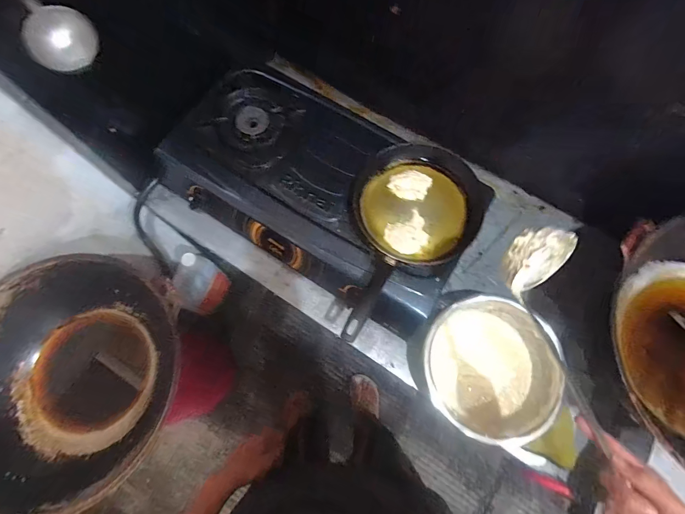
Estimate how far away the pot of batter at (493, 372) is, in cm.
72.8
